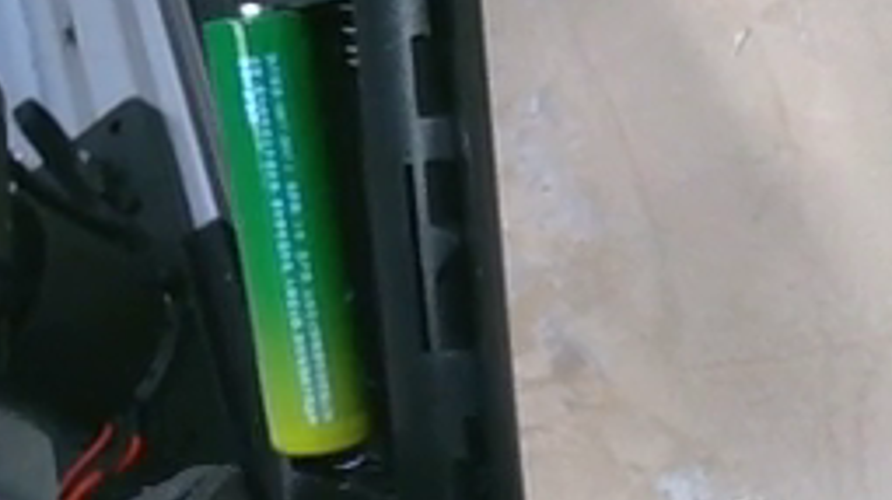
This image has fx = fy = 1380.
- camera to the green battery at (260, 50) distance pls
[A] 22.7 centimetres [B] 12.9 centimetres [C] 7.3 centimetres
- [B]
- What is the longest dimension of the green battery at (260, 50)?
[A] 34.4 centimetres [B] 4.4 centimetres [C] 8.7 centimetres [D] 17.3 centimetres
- [B]
